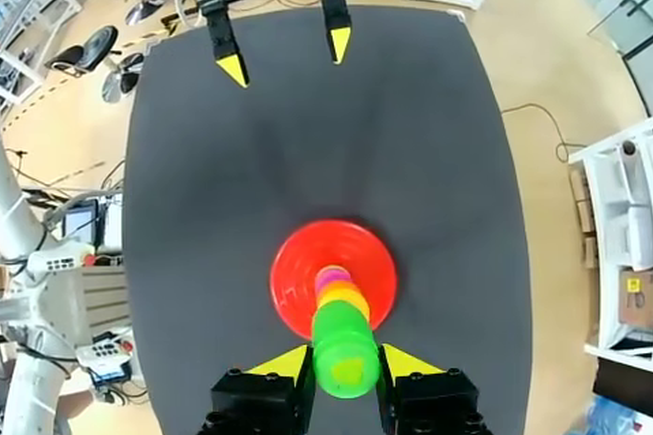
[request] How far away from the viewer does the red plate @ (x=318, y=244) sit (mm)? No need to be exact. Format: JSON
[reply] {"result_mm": 379}
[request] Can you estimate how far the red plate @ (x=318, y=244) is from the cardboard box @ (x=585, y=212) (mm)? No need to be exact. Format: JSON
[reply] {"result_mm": 1506}
